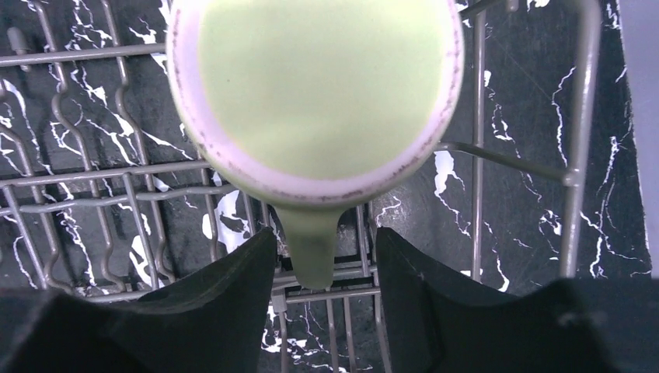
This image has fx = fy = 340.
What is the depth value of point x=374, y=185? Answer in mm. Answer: 84 millimetres.
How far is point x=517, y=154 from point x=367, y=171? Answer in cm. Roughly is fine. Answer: 15 centimetres.
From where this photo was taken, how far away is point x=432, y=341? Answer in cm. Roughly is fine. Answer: 7 centimetres.
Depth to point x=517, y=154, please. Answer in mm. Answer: 190 millimetres.
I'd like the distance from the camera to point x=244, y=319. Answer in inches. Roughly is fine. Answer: 4 inches.
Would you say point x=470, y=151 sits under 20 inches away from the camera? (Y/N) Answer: Y.
